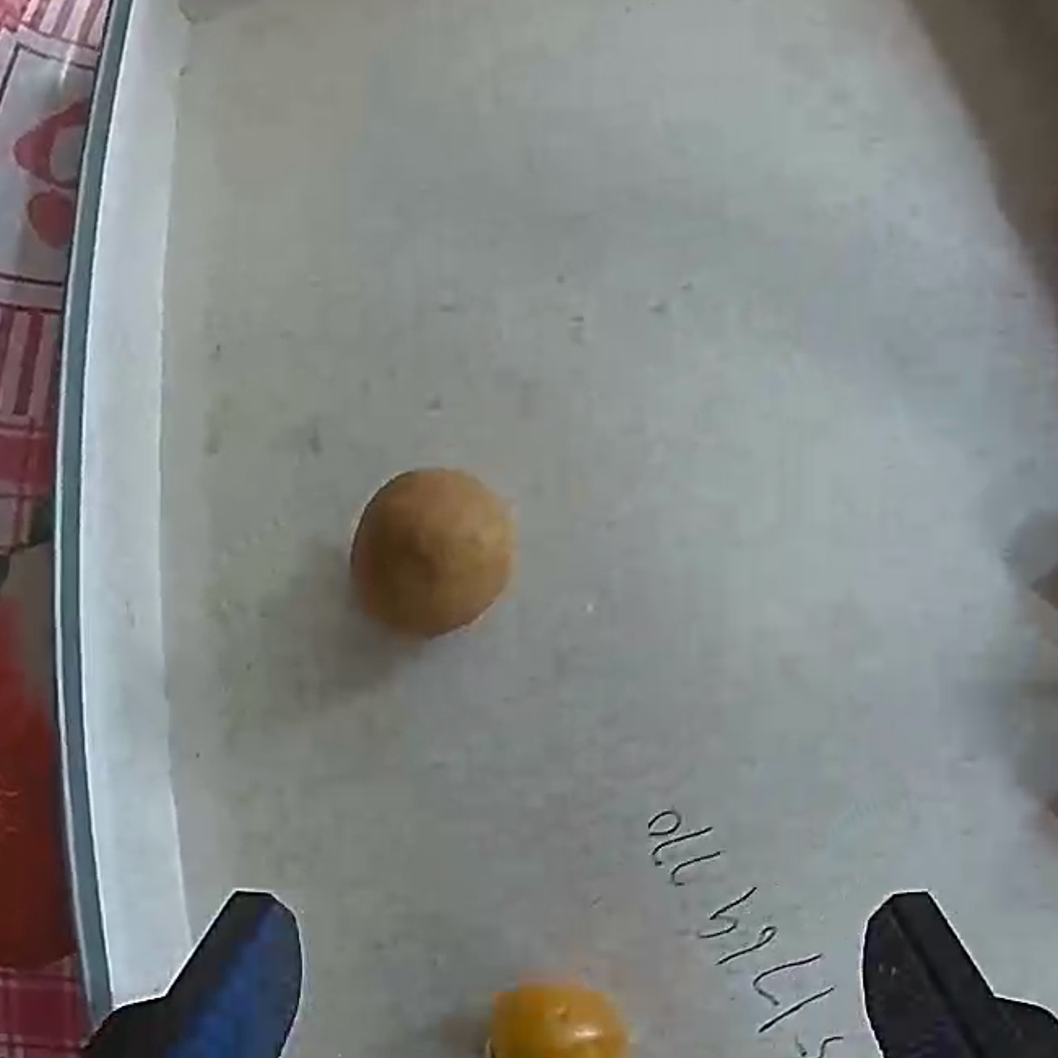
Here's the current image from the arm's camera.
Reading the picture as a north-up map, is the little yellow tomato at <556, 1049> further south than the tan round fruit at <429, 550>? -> Yes
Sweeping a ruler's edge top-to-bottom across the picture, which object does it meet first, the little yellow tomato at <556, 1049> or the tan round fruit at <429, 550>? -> The tan round fruit
